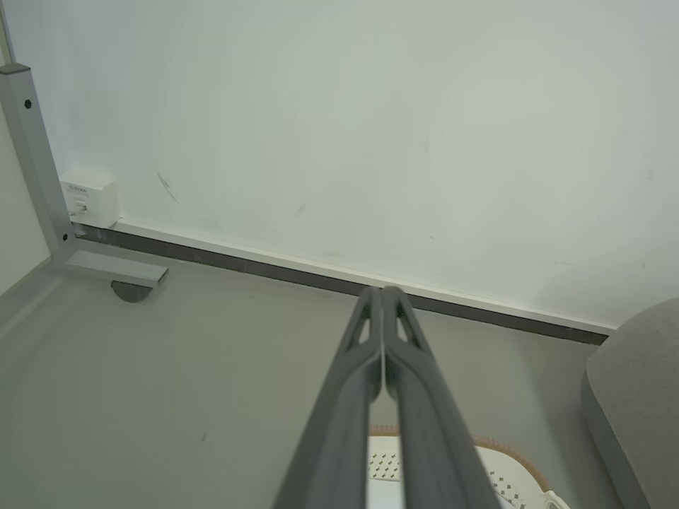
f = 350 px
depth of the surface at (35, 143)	51.7 centimeters.
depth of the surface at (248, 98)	59.3 centimeters.
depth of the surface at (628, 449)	45.5 centimeters.
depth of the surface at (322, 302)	76.4 centimeters.
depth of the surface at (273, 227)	72.2 centimeters.
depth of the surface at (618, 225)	63.0 centimeters.
